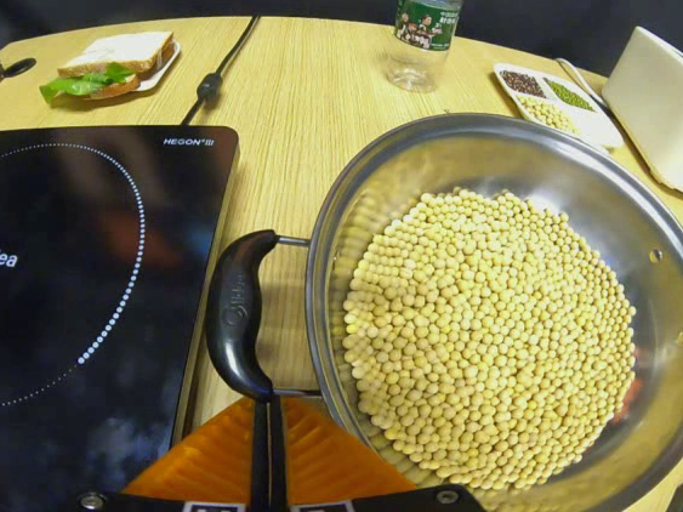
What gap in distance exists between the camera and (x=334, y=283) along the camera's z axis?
0.669 ft

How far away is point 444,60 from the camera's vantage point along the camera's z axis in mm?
353

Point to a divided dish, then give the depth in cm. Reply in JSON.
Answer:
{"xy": [553, 100], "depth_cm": 39.3}

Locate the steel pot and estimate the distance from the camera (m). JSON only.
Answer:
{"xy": [516, 318], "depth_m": 0.225}

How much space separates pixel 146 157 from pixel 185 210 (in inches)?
2.17

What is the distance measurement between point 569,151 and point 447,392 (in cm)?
20.1

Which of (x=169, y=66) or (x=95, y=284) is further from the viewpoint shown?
(x=169, y=66)

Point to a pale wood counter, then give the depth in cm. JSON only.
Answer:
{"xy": [309, 90], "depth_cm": 35.7}

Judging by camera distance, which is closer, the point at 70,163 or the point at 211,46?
the point at 70,163

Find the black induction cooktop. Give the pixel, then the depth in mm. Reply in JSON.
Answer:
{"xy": [30, 306], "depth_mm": 143}

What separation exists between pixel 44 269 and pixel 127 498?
150mm

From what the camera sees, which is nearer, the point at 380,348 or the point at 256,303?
the point at 256,303

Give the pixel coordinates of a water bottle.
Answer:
[425,3]

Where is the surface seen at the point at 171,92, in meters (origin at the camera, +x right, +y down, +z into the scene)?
(-0.161, -0.183, 0.329)

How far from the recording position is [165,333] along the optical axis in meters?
0.154

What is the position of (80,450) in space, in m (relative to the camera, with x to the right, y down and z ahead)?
(-0.100, 0.095, 0.116)

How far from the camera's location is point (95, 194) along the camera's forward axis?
18.5 cm

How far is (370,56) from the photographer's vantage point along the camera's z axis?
42.1cm

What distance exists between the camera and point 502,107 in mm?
388

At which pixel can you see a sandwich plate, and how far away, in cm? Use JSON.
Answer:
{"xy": [108, 62], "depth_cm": 27.7}

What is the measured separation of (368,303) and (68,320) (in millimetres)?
152

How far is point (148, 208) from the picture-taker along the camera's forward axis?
0.187m

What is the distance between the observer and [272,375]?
0.201 meters
